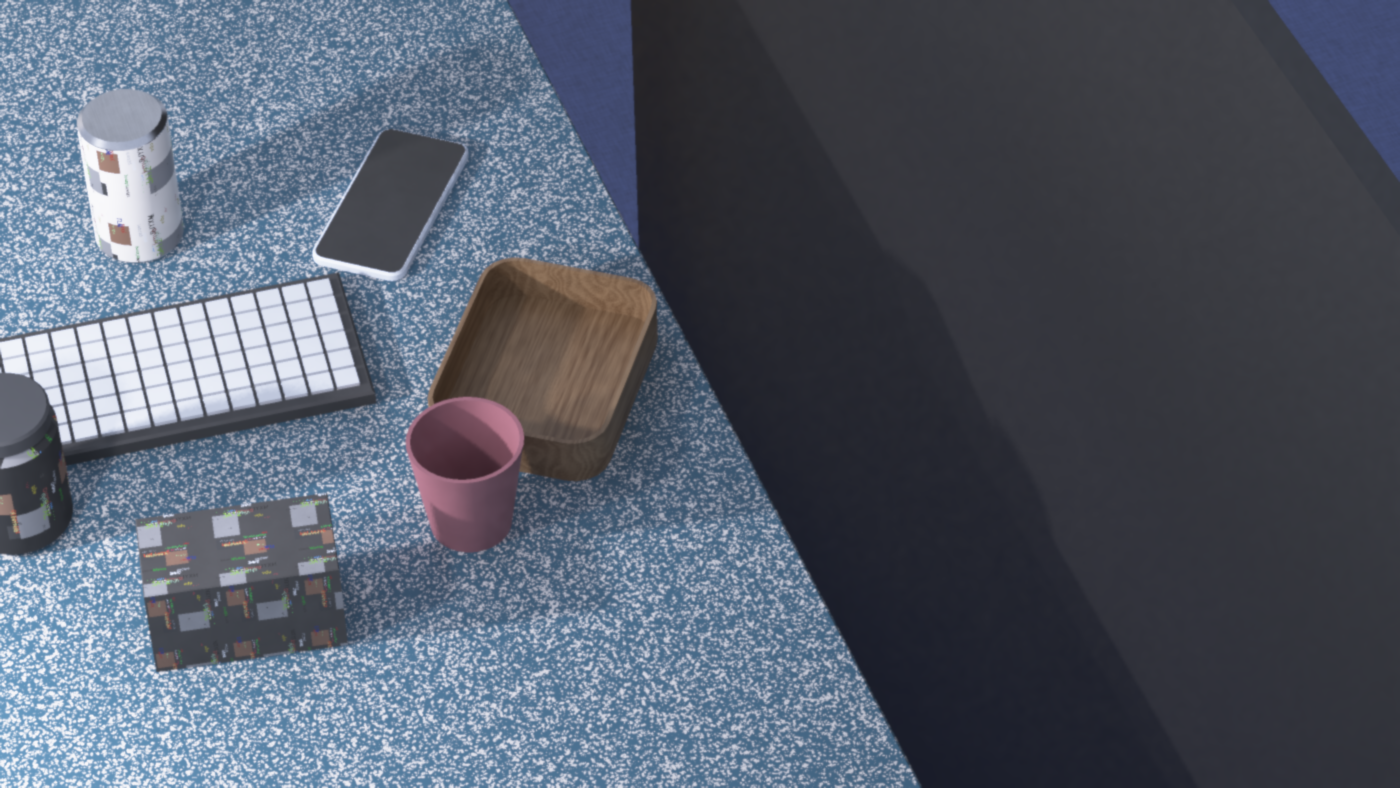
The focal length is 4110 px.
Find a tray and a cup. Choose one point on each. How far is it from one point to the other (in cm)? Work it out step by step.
Tray: at (554, 359), depth ≈ 298.6 cm
Cup: at (467, 470), depth ≈ 288.4 cm
Gap in the image plane ≈ 9.8 cm
Depth gap = 298.6 − 288.4 = 10.2 cm
Distance = √(gap in the image plane² + depth gap²) = √(9.8² + 10.2²) = 14.1 cm
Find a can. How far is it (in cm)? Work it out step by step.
Location: (130, 175)
Edges: (117, 90), (145, 261)
Span in pixels = √((145 − 117)² + (261 − 90)²) = 173 px
Physical span ≈ 13.2 cm
Depth = focal length × physical span ÷ span in pixels = 4110 × 13.2 ÷ 173 = 313.6 cm
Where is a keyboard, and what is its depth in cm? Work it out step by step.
Location: (197, 367)
Edges: (49, 398), (358, 338)
Span in pixels = √((358 − 49)² + (398 − 338)²) = 315 px
Physical span ≈ 22.7 cm
Depth = focal length × physical span ÷ span in pixels = 4110 × 22.7 ÷ 315 = 296.2 cm
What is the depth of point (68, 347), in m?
2.986
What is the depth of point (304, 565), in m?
2.749
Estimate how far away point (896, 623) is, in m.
3.430
